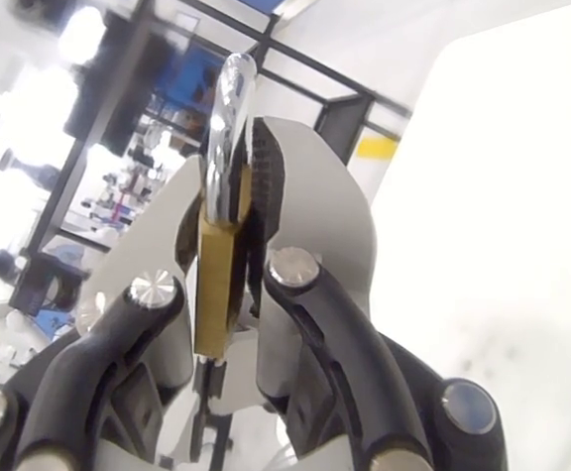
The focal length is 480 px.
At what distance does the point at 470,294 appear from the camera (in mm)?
486

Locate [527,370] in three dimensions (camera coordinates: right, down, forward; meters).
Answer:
(0.183, 0.102, 0.394)

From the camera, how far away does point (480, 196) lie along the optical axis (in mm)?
521

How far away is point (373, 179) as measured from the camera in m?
2.299

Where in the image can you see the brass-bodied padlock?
[214,297]

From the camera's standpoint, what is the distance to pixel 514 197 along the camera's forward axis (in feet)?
1.554

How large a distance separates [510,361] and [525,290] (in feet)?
0.199

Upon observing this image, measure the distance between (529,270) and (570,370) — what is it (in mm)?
93

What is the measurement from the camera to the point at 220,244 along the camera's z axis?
0.123 metres

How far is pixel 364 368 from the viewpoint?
88 mm

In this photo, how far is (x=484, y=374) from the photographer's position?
16.98 inches

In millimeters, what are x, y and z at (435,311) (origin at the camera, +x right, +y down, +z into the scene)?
(152, 78, 521)

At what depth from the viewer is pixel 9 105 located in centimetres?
664.1
